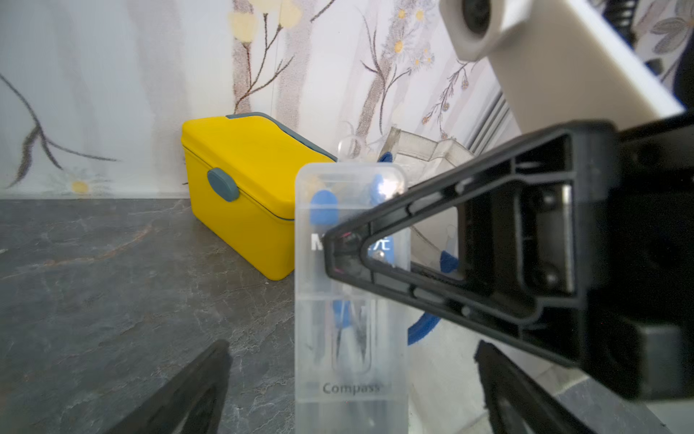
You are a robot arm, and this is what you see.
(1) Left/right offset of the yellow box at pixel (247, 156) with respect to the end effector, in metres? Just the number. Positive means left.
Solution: 0.135
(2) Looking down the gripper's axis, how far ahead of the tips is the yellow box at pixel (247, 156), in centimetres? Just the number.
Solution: 24.6
